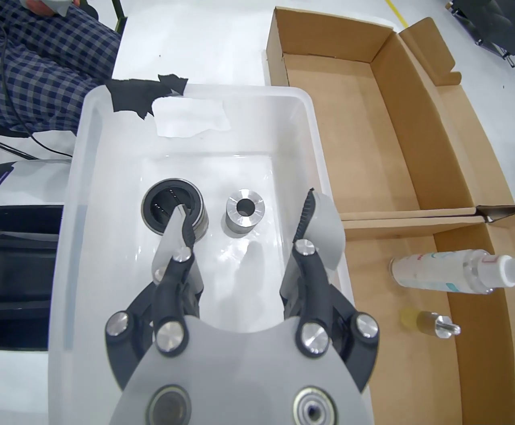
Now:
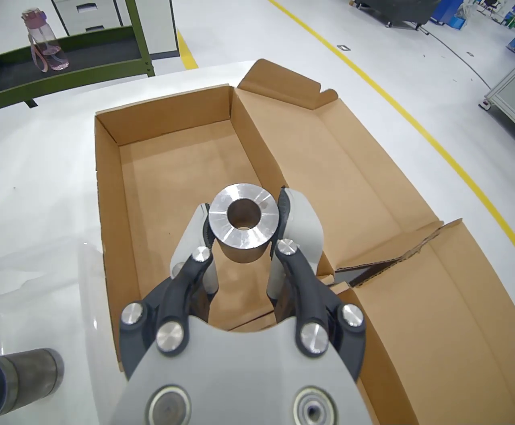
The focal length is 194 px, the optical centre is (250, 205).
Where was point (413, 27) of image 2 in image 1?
[501, 54]
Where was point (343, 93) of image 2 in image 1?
hidden
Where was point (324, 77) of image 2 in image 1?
hidden
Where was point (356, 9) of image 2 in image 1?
[451, 14]
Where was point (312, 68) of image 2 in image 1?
hidden
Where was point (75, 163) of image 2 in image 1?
[225, 53]
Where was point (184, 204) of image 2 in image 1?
[327, 122]
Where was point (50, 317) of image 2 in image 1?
[199, 177]
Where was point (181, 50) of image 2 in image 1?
out of view
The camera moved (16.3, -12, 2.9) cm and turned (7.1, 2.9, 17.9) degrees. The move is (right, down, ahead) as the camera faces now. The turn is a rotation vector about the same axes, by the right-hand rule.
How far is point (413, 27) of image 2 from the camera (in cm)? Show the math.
Match in image 1: (501, 54)
Lens distortion: too large to triangulate
Depth ~ 245.1 cm
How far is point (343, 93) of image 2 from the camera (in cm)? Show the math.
Match in image 1: hidden, so can't triangulate
Depth ~ 145.0 cm
